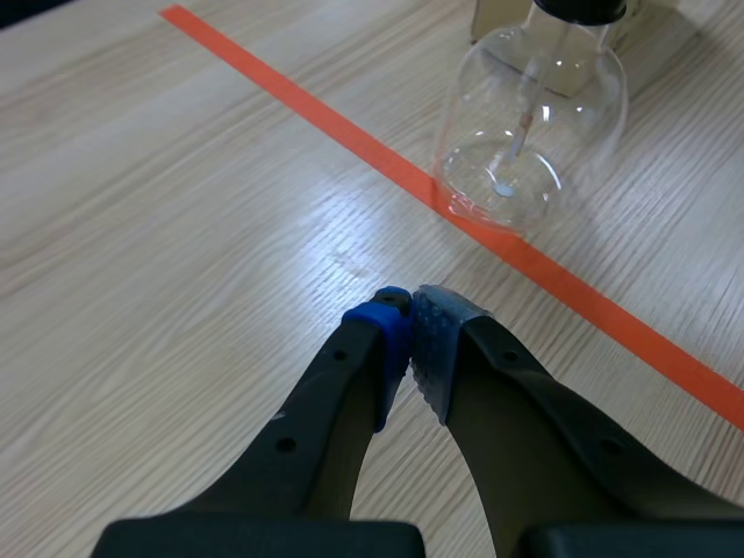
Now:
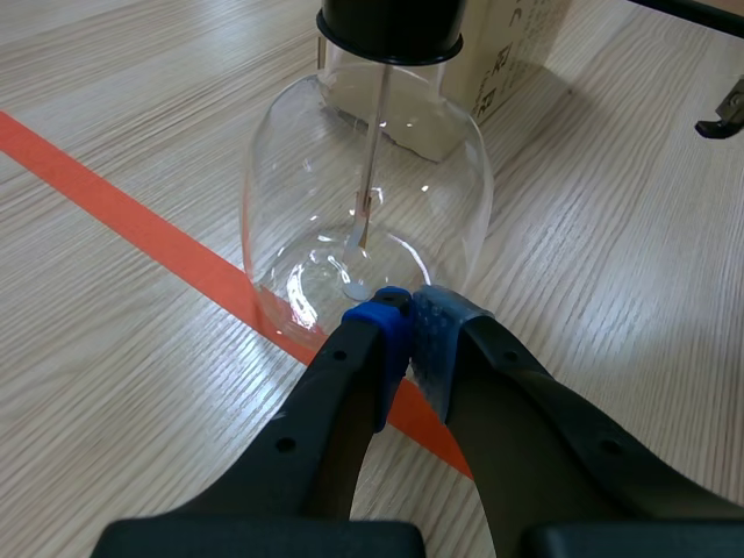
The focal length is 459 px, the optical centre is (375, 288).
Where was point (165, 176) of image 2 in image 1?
[359, 97]
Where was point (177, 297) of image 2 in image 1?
[378, 183]
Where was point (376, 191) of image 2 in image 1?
[547, 108]
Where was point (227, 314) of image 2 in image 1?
[413, 197]
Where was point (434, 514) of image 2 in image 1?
[555, 332]
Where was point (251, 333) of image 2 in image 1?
[430, 211]
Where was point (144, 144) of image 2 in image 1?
[341, 72]
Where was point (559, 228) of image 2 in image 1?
[669, 155]
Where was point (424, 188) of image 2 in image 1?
[580, 109]
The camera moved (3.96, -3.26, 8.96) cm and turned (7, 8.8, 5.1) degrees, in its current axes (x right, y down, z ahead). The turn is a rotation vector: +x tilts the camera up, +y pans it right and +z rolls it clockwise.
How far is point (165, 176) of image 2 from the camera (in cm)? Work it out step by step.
Same point in image 1: (359, 97)
Lens distortion: small
With the camera's turn undone = (359, 97) rotated by (-7, -8.8, -5.1) degrees = (275, 162)
Disparity in x = 275 − 165 = 110 px
Pixels from centre = 275 − 375 = -100 px
Depth = (focal length × move right − pixels from centre × move ahead) ÷ disparity = (459 × 3.96 − (-100) × 8.96) ÷ 110 = (1817.64 − (-896)) ÷ 110 = 2713.64 ÷ 110 = 24.7 cm
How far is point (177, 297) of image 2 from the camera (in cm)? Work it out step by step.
Same point in image 1: (378, 183)
Lens distortion: small
With the camera's turn undone = (378, 183) rotated by (-7, -8.8, -5.1) degrees = (301, 243)
Disparity in x = 301 − 177 = 124 px
Pixels from centre = 301 − 375 = -74 px
Depth = (focal length × move right − pixels from centre × move ahead) ÷ disparity = (459 × 3.96 − (-74) × 8.96) ÷ 124 = (1817.64 − (-663.04)) ÷ 124 = 2480.68 ÷ 124 = 20.0 cm
